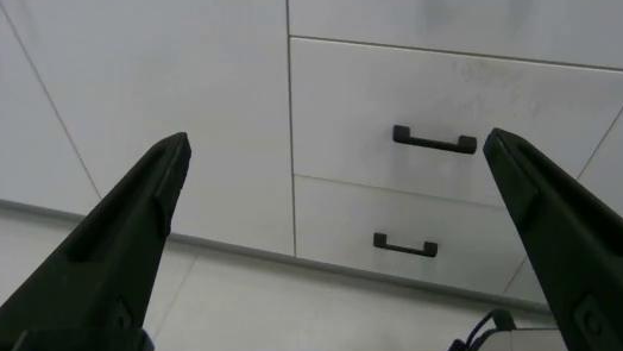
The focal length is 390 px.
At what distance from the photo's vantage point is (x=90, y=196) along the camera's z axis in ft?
2.473

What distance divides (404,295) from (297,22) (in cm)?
57.0

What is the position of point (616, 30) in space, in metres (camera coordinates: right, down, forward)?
(0.294, -0.140, 0.374)

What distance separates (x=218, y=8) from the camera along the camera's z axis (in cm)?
44.8

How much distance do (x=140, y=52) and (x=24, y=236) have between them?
0.643 m

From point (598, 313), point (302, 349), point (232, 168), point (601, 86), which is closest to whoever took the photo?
point (598, 313)

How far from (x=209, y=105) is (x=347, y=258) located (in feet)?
1.155

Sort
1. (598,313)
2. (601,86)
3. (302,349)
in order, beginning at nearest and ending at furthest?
1. (598,313)
2. (601,86)
3. (302,349)

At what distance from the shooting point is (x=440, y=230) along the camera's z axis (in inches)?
23.67

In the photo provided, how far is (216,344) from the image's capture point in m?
0.719

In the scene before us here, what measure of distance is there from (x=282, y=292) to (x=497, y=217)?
43.1 centimetres

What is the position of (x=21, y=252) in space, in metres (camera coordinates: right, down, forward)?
(-0.633, 0.169, 0.864)

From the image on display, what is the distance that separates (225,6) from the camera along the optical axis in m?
0.444

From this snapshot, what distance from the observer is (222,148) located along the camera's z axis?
0.588 m

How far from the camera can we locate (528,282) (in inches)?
25.31

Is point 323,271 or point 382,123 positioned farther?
point 323,271

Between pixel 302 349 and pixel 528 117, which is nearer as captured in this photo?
pixel 528 117

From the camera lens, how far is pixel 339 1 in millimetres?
411

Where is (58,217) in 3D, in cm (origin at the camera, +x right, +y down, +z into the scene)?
(-58.6, 9.7, 91.6)

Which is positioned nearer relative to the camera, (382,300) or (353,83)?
(353,83)

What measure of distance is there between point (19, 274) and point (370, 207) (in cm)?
76.0

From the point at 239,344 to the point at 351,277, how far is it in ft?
0.818

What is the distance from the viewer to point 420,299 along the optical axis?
773 millimetres
